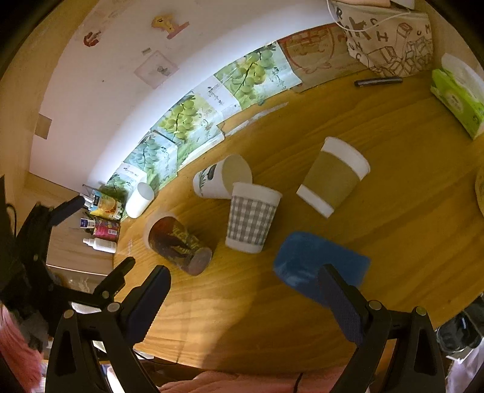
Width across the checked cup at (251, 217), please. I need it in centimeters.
About 5.6 cm across.
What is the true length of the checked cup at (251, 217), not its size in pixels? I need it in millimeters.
It measures roughly 86 mm.
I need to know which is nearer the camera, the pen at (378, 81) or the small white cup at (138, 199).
The pen is the nearer one.
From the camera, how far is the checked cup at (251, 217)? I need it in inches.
9.1 in.
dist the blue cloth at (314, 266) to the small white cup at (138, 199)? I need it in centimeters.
Roughly 44.3 cm in a straight line.
